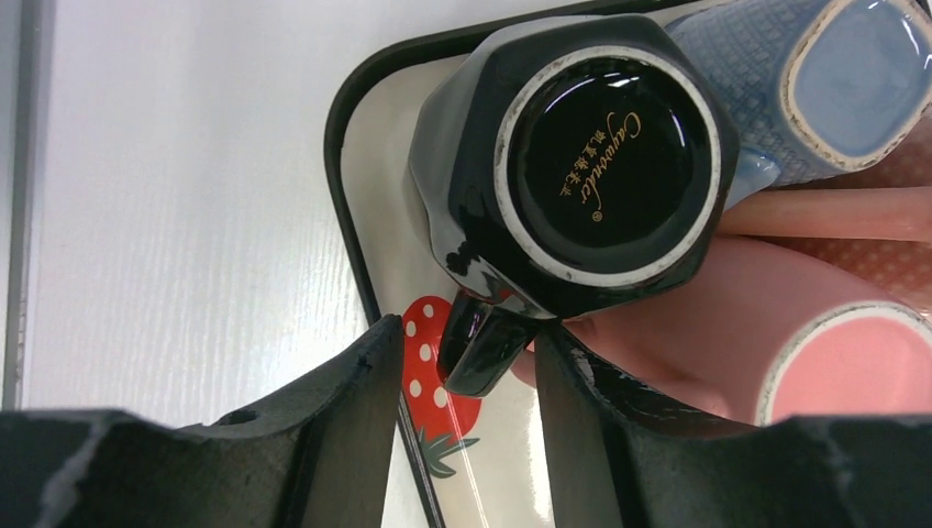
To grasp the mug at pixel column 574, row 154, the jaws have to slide right.
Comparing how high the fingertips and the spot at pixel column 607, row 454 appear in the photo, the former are higher.
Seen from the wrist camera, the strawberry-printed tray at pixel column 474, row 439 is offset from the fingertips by 0.2 cm to the right.
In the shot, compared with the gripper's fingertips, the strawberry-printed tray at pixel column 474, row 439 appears lower.
